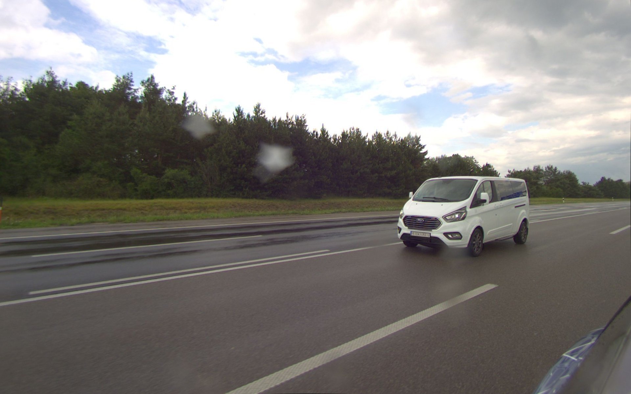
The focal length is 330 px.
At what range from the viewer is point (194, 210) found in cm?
2155

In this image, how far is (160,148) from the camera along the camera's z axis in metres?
29.0

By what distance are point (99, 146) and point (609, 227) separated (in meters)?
32.7

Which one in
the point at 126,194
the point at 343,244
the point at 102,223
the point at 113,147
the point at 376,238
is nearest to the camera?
the point at 343,244

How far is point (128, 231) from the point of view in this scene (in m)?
11.5

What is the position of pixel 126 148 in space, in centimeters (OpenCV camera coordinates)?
(-1528, -358, 2696)

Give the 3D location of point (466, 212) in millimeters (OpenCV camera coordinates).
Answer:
(3746, 441, 7872)

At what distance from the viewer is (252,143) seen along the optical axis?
2973 centimetres

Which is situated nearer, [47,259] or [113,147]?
[47,259]

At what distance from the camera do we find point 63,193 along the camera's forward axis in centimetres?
2198

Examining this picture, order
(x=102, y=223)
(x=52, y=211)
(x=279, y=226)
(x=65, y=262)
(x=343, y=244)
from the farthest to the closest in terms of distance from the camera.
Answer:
1. (x=52, y=211)
2. (x=102, y=223)
3. (x=279, y=226)
4. (x=343, y=244)
5. (x=65, y=262)

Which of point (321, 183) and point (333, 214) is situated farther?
point (321, 183)

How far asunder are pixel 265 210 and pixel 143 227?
1215cm

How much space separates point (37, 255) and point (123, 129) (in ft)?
76.0

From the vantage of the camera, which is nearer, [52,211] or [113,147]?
[52,211]

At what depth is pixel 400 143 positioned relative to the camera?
45.8m

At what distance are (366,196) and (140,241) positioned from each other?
1230 inches

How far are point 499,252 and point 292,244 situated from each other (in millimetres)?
5352

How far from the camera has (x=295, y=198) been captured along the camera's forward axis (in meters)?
29.8

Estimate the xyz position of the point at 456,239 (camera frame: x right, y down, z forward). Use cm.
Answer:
(345, 107, 777)

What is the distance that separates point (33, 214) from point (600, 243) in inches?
943

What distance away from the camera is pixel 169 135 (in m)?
26.7

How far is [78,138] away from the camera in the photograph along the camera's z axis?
2544cm
